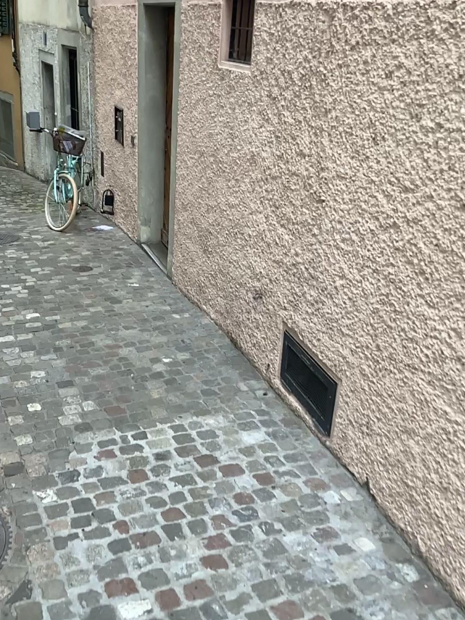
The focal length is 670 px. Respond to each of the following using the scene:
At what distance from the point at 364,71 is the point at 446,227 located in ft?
2.61

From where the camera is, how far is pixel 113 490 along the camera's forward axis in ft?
8.87

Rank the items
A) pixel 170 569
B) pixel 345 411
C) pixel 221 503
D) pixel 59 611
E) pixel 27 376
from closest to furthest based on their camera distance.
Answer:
pixel 59 611, pixel 170 569, pixel 221 503, pixel 345 411, pixel 27 376

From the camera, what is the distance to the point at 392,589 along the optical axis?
2254 millimetres

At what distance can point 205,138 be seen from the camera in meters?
4.42

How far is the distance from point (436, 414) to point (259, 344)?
162 cm

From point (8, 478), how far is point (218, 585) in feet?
3.43

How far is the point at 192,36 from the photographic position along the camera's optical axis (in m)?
4.38

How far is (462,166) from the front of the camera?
206cm

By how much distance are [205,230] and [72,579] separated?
2.81 metres

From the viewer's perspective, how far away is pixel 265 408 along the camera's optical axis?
136 inches

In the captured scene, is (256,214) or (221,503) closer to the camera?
(221,503)

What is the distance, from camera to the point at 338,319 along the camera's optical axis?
2909 mm

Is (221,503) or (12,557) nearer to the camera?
(12,557)

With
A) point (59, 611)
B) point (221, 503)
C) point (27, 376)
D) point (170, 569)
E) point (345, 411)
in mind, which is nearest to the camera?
point (59, 611)

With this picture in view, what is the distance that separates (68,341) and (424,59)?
2792 millimetres

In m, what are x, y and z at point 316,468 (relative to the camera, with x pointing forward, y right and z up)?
(2.94, 0.36, -0.69)

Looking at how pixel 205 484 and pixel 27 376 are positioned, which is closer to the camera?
pixel 205 484

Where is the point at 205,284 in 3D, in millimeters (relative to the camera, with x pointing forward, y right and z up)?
(4672, -189, 178)

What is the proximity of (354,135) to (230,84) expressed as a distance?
150 cm

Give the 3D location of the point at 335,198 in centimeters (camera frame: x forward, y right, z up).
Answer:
(287, 44, 47)

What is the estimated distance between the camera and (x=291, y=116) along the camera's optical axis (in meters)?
3.21

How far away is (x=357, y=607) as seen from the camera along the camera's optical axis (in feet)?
7.09
